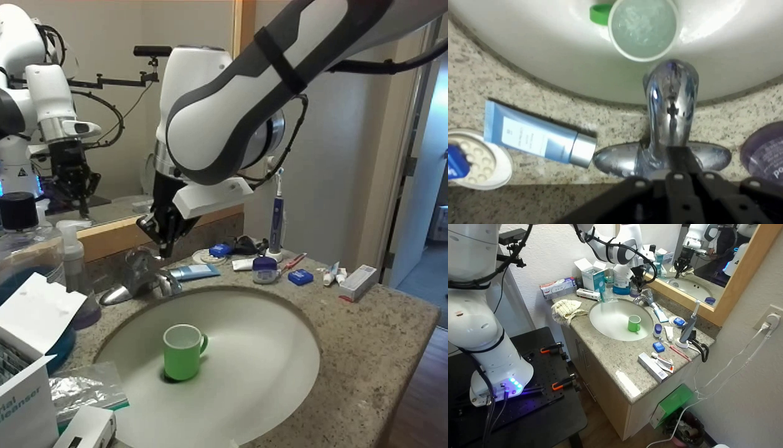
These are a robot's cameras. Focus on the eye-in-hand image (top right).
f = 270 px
The overall length of the blue tube near (535, 134) works out to 4.7 inches.
As the crow flies, the chrome tap near (672, 104) to the purple soap bottle near (782, 157) is 5.6 inches.
The camera's distance to the blue tube near (535, 134) comes out to 11.3 inches.
